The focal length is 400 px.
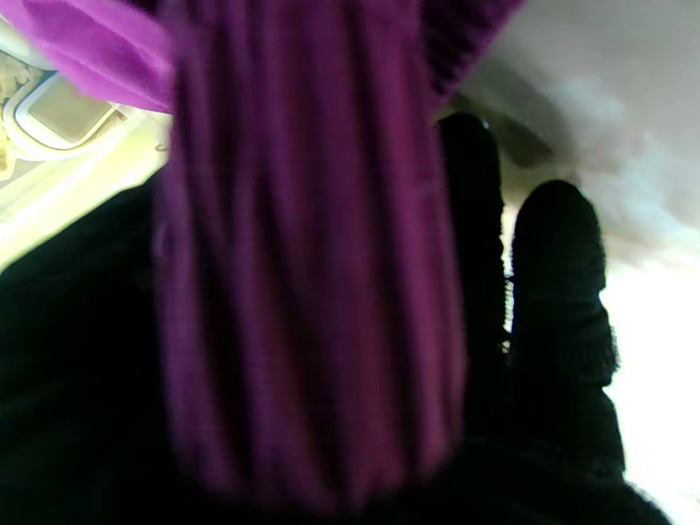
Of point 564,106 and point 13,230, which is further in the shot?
point 13,230

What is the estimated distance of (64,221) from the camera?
57.2 centimetres

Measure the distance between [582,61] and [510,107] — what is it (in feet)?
0.069

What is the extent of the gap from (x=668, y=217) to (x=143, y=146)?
2.244ft

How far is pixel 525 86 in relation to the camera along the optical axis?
0.279ft

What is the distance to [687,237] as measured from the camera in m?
0.090

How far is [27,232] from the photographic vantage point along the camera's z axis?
1.804 ft

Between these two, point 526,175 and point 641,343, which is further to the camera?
point 641,343

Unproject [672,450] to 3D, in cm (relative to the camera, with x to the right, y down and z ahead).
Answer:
(17.3, 10.1, 21.3)

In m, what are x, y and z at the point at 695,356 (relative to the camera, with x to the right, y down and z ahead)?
(0.112, 0.030, 0.128)

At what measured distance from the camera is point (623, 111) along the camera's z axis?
0.075 m

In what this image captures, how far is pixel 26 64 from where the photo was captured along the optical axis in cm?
59.6

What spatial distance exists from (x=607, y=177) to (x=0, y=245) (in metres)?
0.693

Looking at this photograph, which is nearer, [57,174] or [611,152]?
[611,152]

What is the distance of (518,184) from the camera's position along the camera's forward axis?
111mm

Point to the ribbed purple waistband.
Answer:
(308, 292)

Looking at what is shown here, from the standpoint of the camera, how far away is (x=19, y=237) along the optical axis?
0.544 m
